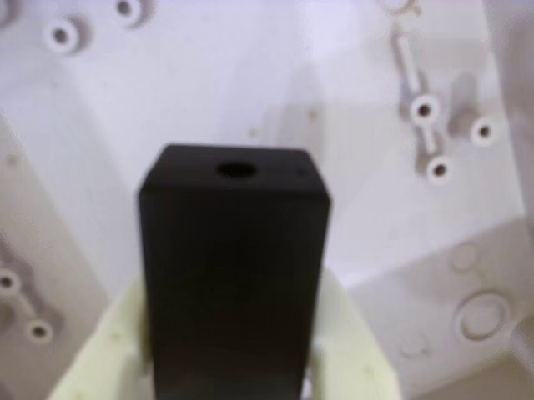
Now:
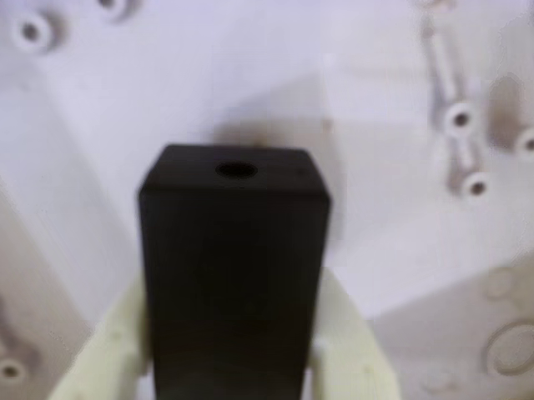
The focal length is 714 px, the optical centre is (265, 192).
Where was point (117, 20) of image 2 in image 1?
[133, 26]
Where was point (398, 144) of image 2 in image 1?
[371, 132]
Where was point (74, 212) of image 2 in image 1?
[95, 191]
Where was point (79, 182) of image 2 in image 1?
[99, 164]
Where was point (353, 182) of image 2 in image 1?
[333, 164]
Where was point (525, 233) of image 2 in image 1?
[484, 211]
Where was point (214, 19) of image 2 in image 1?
[214, 25]
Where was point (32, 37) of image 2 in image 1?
[62, 40]
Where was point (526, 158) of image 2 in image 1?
[480, 143]
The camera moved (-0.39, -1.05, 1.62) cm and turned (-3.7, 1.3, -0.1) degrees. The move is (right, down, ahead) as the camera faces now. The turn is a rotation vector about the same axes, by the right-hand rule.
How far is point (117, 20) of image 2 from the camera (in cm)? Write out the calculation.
Same point in image 1: (133, 26)
Lens distortion: small
With the camera's turn undone = (133, 26) rotated by (3.7, -1.3, 0.1) degrees = (114, -25)
Parallax in y = -25 - 20 = -45 px
Pixels from centre = -25 - 192 = -217 px
Depth = (focal length × move down - pixels from centre × move ahead) / parallax = (714 × (-1.05) - (-217) × 1.62) / (-45) = (-749.7 - (-351.54)) / (-45) = -398.16 / (-45) = 8.8 cm
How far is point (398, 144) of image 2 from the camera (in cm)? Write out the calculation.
Same point in image 1: (371, 132)
Lens distortion: small
With the camera's turn undone = (371, 132) rotated by (3.7, -1.3, 0.1) degrees = (355, 86)
Parallax in y = 86 - 144 = -58 px
Pixels from centre = 86 - 192 = -106 px
Depth = (focal length × move down - pixels from centre × move ahead) / parallax = (714 × (-1.05) - (-106) × 1.62) / (-58) = (-749.7 - (-171.72)) / (-58) = -577.98 / (-58) = 10.0 cm
